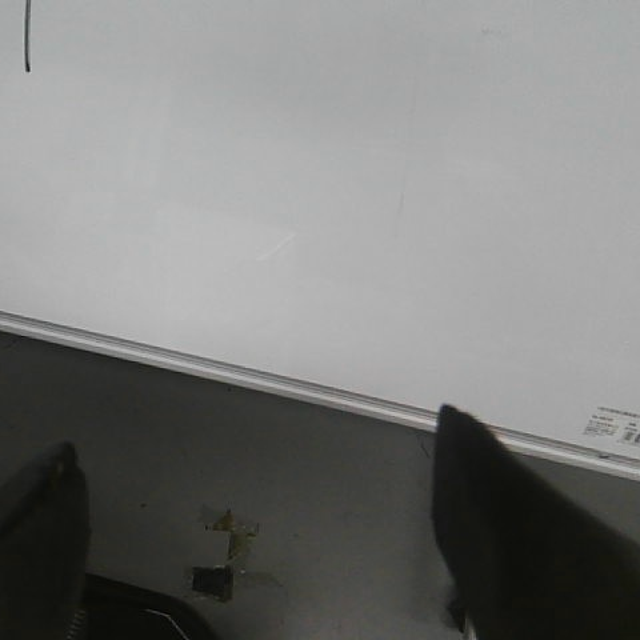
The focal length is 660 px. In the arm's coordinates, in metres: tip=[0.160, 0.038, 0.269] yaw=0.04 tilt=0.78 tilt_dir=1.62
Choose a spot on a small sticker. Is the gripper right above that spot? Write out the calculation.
Small sticker: at (630, 430)
Spot straight below the gripper: (276, 589)
Offset right in the picture ≈ 0.232 m
Offset up in the picture ≈ 0.079 m
Picture right, in the arm's axes = (cos(yaw), sin(yaw)) = (cos(0.04), sin(0.04)) = (0.999, 0.040)
Picture up, in the arm's axes = (-sin(yaw), cos(yaw)) = (-0.040, 0.999)
Move = offset right * picture right + offset up * picture up = 0.232 * (0.999, 0.040) + 0.079 * (-0.040, 0.999) = (0.229, 0.088) m
Target = tip + move = (0.160, 0.038) + (0.229, 0.088) = (0.389, 0.126) m
Distance to move = sqrt(0.229^2 + 0.088^2) = 0.245 m
Lined up (within 0.02 m)? 0.245 >= 0.02, so no
